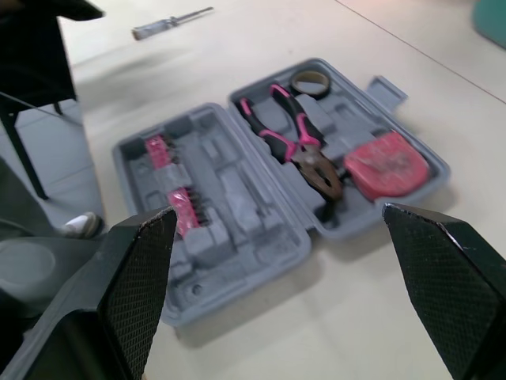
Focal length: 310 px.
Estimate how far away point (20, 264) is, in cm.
33.3
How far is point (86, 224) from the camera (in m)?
1.090
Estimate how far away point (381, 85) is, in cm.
29.9
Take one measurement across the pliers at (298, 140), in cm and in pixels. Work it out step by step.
Physical span: about 4.8 cm
Endpoints: (277, 159), (315, 127)
Span in pixels = sqrt((315 - 277)^2 + (159 - 127)^2) = 50 px
